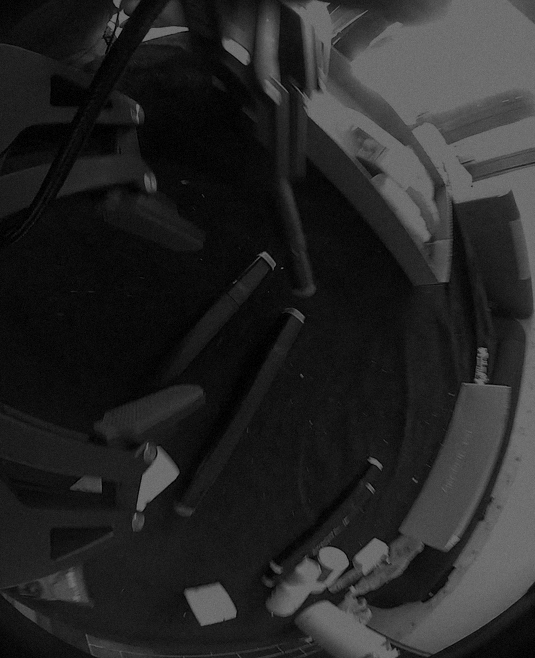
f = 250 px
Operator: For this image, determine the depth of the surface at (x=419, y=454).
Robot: 0.263 metres
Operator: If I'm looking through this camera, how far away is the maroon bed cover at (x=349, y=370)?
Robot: 0.189 metres
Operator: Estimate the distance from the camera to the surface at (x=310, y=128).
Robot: 0.146 metres
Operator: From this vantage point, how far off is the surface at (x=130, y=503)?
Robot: 0.062 metres
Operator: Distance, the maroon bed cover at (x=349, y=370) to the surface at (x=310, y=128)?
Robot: 0.189 metres
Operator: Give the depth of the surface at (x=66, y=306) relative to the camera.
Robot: 0.099 metres
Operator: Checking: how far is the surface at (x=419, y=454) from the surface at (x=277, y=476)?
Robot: 0.245 metres
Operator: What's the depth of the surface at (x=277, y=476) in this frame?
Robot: 0.154 metres
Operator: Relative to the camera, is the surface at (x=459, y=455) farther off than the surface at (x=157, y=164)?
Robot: yes
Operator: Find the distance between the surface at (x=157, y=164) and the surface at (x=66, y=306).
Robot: 0.096 metres
